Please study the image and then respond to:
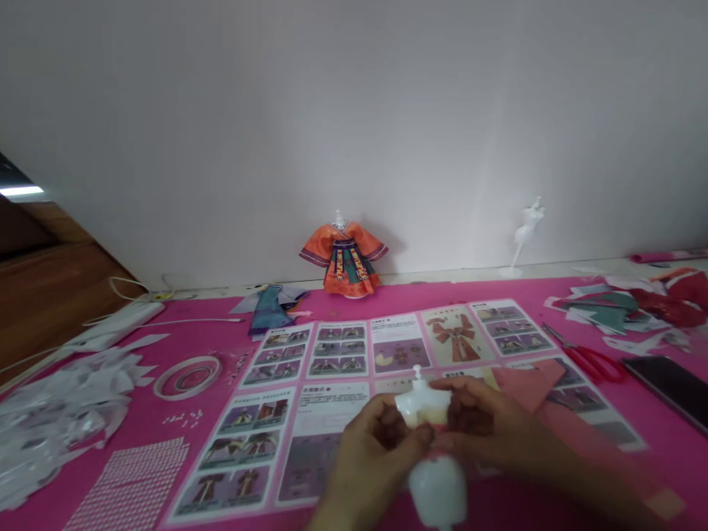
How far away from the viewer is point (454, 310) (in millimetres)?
434

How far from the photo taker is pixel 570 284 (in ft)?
1.605

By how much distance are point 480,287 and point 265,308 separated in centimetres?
51.1

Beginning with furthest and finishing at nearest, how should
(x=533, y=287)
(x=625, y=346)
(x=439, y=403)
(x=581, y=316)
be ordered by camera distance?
(x=533, y=287)
(x=581, y=316)
(x=625, y=346)
(x=439, y=403)

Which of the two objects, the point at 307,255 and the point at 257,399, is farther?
the point at 307,255

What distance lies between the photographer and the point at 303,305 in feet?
1.862

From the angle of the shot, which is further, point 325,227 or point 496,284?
point 496,284

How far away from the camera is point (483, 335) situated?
0.371m

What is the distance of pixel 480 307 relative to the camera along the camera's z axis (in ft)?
1.391

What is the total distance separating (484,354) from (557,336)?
0.155m

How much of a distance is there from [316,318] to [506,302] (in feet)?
1.321

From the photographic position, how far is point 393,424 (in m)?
0.229

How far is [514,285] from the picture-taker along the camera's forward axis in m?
0.527

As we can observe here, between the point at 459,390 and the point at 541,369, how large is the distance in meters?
0.181

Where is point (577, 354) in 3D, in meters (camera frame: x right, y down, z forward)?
(0.362, 0.193, 0.312)

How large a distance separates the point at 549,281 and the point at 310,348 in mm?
605

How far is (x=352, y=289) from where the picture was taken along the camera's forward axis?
53.3 cm

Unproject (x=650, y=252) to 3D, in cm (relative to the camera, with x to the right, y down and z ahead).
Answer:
(84.0, -5.0, 51.7)

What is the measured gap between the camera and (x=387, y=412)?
23.0cm

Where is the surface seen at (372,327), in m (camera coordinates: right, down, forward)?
(0.037, 0.164, 0.453)

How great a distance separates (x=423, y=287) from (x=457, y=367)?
27.8cm

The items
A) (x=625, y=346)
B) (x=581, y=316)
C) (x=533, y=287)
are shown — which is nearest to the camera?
(x=625, y=346)

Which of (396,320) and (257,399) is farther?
(396,320)
